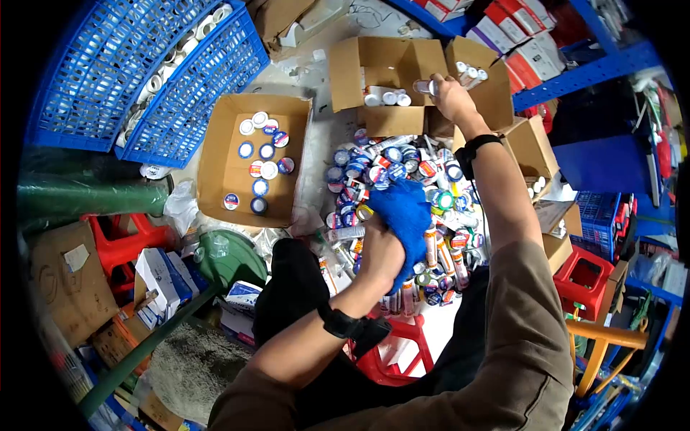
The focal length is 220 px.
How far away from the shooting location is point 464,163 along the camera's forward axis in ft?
1.292

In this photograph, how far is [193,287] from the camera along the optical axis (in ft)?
2.271

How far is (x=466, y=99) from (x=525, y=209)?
0.263 meters

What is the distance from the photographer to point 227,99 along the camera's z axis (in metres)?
0.664

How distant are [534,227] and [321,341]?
0.334m

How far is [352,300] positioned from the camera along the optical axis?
273 mm

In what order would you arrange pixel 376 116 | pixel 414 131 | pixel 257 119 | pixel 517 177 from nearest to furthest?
pixel 517 177 → pixel 376 116 → pixel 414 131 → pixel 257 119

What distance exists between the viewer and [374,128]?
2.226 feet

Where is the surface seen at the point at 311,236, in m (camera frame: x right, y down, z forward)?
(-0.185, 0.098, 0.893)

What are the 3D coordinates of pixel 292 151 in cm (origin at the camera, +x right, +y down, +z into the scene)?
(-25.8, -24.5, 84.5)

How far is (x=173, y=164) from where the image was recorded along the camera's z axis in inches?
29.00

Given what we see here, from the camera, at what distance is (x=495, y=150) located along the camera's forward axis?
306 millimetres

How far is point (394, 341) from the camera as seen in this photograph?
3.282ft

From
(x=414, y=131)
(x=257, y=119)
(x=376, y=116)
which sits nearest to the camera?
(x=376, y=116)

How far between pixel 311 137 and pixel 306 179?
0.581ft

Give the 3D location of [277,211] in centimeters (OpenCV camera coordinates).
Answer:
(-31.6, -0.5, 84.3)

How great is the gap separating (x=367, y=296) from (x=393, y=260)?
2.28 inches

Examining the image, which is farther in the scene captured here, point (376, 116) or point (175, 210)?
point (175, 210)

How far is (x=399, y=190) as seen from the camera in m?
0.289

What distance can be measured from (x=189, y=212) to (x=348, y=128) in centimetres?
77.5

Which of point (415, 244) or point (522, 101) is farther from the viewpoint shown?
point (522, 101)

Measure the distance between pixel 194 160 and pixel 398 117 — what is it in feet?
3.020

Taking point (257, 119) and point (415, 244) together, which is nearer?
point (415, 244)
